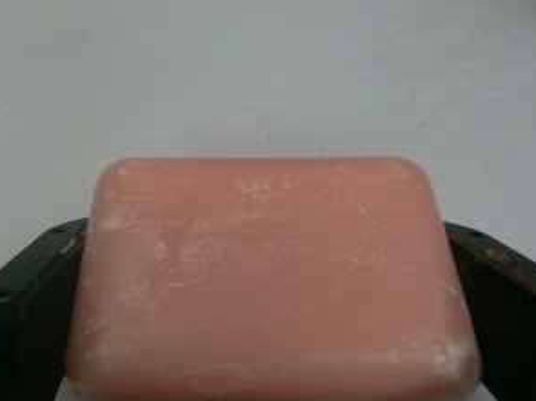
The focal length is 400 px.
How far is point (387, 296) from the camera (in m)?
0.064
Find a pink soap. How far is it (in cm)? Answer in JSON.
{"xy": [269, 296], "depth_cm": 6.5}
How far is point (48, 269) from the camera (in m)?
0.070
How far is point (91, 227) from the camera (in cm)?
7.3
